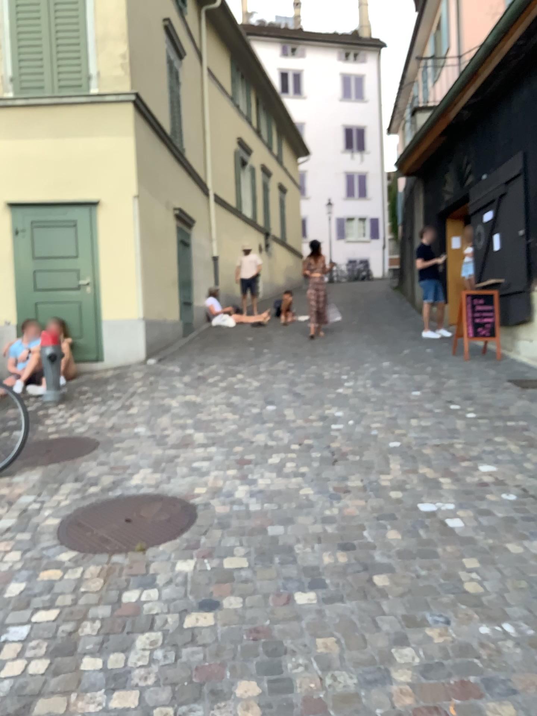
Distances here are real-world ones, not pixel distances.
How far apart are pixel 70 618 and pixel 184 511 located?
3.37 ft

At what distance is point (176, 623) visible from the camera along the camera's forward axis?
7.63ft

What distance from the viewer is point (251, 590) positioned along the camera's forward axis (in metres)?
2.54

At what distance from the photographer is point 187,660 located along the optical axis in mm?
2115

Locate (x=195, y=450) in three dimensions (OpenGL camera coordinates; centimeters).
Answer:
(-52, -73, -443)

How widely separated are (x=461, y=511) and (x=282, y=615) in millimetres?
1343

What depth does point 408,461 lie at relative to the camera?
13.3 feet

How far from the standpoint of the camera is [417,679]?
1.98 metres

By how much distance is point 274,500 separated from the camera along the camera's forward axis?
3459 mm

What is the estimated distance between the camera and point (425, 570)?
8.79 ft

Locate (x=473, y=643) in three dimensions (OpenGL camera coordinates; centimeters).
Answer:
(74, -105, -217)

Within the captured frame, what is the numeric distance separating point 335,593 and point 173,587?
69cm

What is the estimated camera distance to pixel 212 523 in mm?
3186

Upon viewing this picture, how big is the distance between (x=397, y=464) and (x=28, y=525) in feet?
7.46

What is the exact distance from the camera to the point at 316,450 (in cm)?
434

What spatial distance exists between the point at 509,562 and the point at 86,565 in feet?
6.32

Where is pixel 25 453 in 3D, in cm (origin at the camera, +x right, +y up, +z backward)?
(-175, -75, -438)
